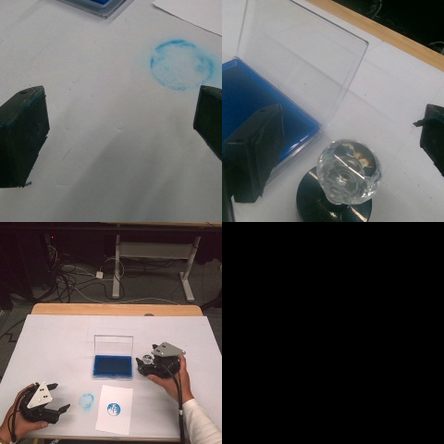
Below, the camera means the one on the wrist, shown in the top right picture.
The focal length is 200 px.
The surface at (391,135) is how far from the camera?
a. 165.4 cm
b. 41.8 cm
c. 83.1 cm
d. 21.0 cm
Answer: d
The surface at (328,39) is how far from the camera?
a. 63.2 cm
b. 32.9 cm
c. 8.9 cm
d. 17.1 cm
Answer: d
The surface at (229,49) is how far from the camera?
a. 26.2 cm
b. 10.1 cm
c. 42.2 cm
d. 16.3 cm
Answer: a
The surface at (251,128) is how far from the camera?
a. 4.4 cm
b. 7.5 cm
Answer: b
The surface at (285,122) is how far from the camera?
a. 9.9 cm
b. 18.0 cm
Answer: b
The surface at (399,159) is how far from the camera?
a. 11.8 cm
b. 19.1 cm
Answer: b
